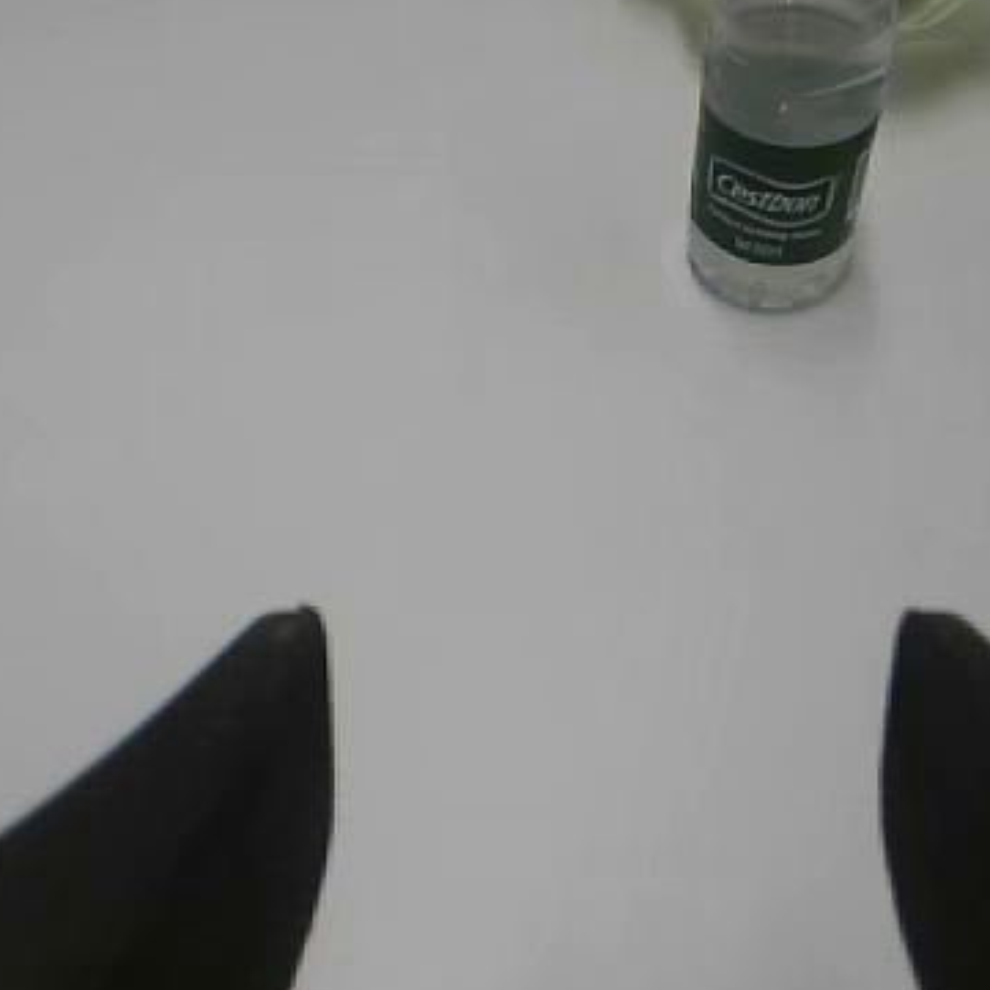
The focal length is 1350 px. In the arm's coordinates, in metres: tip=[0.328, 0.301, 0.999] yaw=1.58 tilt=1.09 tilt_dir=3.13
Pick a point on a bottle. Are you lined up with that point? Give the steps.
Bottle: pixel (796, 72)
Where the gripper would land, going straight down: below the image
Offset right in the image ≈ 0.069 m
Offset up in the image ≈ 0.277 m
Image right, in the arm's axes = (cos(yaw), sin(yaw)) = (cos(1.58), sin(1.58)) = (-0.009, 1.000)
Image up, in the arm's axes = (-sin(yaw), cos(yaw)) = (-1.000, -0.009)
Move = offset right * image right + offset up * image up = 0.069 * (-0.009, 1.000) + 0.277 * (-1.000, -0.009) = (-0.278, 0.067) m
New position = tip + move = (0.328, 0.301) + (-0.278, 0.067) = (0.050, 0.368) m
Distance to move = sqrt((-0.278)^2 + 0.067^2) = 0.286 m
Lined up (within 0.02 m)? 0.286 >= 0.02, so no
